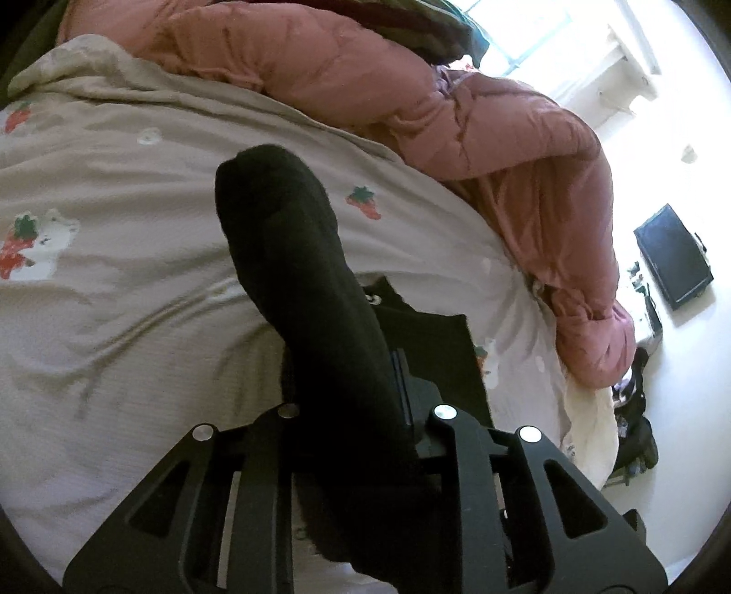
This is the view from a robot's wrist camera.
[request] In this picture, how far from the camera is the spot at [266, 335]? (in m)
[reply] 0.23 meters
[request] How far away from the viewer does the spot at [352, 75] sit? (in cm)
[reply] 33 centimeters
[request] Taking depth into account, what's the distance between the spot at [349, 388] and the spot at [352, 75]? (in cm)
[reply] 44 centimeters
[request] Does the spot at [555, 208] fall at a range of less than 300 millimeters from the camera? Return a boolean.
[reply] false
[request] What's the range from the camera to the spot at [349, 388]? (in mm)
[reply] 70 millimeters
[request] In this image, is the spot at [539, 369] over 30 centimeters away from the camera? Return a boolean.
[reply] true
